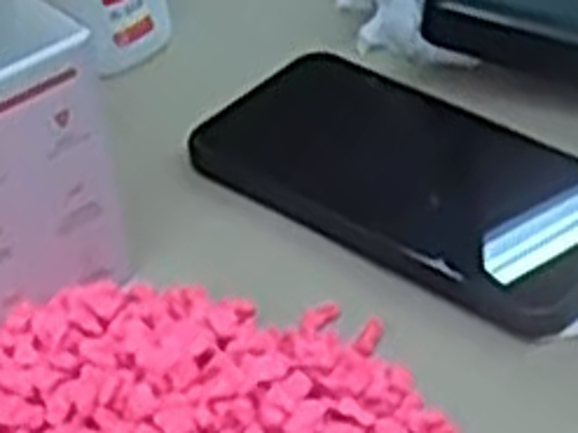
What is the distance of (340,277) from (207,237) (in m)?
0.056

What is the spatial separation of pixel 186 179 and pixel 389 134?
7.7cm

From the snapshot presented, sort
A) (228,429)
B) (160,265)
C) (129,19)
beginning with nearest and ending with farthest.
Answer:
(228,429)
(160,265)
(129,19)

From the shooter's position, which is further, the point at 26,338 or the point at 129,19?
the point at 129,19

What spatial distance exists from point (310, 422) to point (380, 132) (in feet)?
0.514

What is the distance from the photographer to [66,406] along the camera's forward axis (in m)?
0.432

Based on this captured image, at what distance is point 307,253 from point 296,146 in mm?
47

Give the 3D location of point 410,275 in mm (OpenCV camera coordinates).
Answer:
(41, 20, 489)

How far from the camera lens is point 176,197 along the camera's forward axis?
0.537 metres

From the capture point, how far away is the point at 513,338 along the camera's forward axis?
464 mm

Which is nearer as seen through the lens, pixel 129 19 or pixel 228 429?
pixel 228 429

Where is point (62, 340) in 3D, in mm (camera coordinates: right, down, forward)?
(-69, 38, 448)

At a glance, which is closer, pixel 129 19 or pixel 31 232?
pixel 31 232

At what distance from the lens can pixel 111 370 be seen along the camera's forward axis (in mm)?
433

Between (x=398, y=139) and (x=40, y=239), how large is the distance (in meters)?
0.143

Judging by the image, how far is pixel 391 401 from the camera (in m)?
0.439

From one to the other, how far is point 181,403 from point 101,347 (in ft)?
0.114

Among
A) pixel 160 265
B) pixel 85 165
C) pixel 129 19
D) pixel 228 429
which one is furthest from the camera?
pixel 129 19

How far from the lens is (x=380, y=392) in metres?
0.441

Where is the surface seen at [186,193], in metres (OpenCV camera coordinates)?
(-0.037, -0.009, 0.536)

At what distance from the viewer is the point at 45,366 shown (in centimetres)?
44.3

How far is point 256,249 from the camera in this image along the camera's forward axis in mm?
515

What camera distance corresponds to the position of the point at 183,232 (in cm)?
52.8
